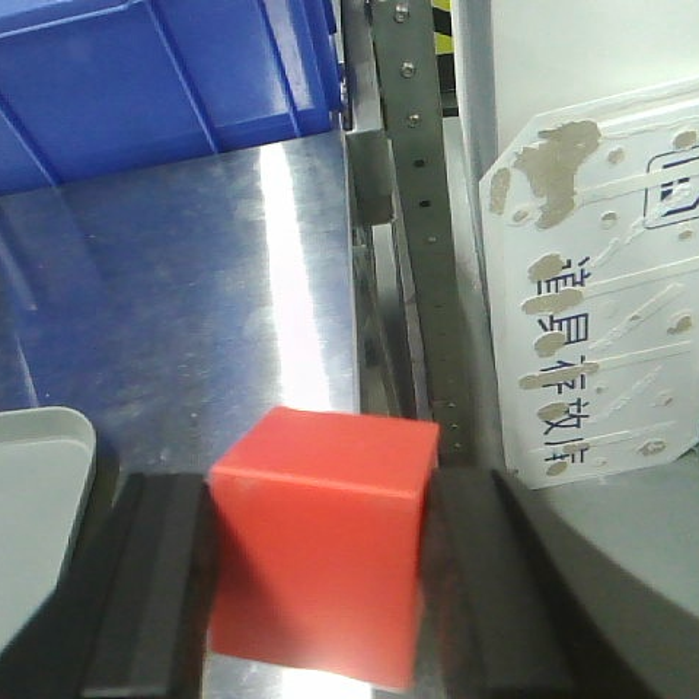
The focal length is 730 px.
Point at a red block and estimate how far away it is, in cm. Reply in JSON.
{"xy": [325, 539], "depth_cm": 11.1}
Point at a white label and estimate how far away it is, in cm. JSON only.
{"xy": [624, 291], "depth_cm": 89.3}
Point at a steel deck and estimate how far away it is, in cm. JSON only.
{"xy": [143, 277], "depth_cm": 46.1}
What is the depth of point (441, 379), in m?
0.94
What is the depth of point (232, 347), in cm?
40.1
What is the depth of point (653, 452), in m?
1.13
